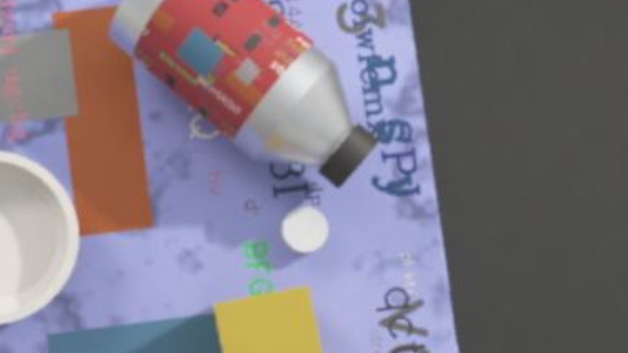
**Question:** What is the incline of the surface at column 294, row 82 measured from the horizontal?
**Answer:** 5 degrees

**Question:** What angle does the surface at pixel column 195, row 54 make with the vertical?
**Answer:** 59 degrees

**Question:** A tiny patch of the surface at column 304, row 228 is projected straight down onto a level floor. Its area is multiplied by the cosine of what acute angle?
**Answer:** 0 degrees

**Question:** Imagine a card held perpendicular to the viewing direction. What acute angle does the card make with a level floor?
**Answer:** 11 degrees

